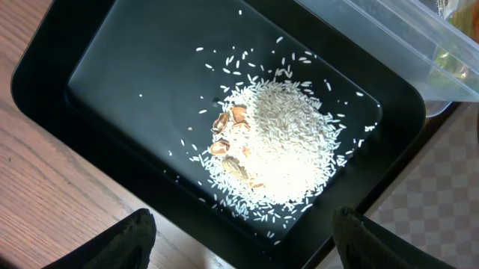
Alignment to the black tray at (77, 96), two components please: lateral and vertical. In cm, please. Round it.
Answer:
Left: 15 centimeters and up: 1 centimeter
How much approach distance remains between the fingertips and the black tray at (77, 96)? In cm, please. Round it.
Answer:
15 centimeters
